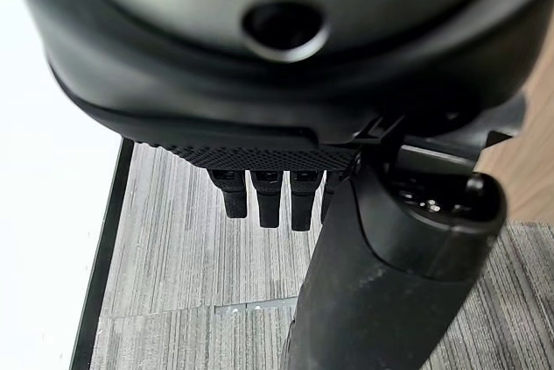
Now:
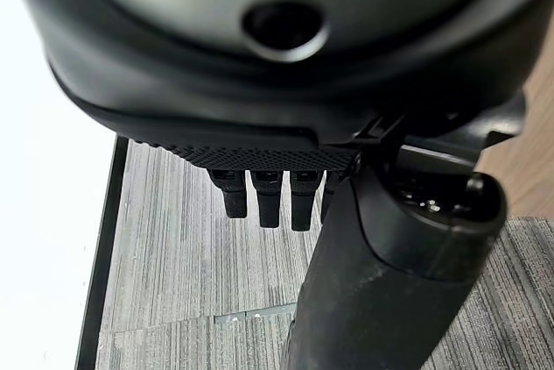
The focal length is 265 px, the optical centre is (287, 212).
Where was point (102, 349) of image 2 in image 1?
[101, 333]
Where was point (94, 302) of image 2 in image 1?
[95, 286]
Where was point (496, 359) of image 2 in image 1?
[492, 362]
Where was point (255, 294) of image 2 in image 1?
[256, 286]
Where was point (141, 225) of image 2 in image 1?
[145, 214]
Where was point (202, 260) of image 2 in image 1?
[205, 251]
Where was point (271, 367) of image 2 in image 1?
[269, 359]
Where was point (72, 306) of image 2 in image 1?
[74, 289]
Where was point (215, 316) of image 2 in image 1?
[216, 307]
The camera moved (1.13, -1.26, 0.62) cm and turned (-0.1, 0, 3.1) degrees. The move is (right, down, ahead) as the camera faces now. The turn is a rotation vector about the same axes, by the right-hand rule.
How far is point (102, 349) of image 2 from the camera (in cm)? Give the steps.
Same point in image 1: (101, 333)
Lens distortion: small
Without the rotation = (101, 333) rotated by (0.1, 0, -3.1) degrees = (108, 342)
Parallax in y = 342 − 349 = -7 px, too small to triangulate
Estimated depth ≈ 68.3 cm
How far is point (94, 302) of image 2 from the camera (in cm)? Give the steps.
Same point in image 1: (95, 286)
Lens distortion: small
Without the rotation = (95, 286) rotated by (0.1, 0, -3.1) degrees = (99, 296)
Parallax in y = 296 − 302 = -6 px, too small to triangulate
Estimated depth ≈ 69.1 cm
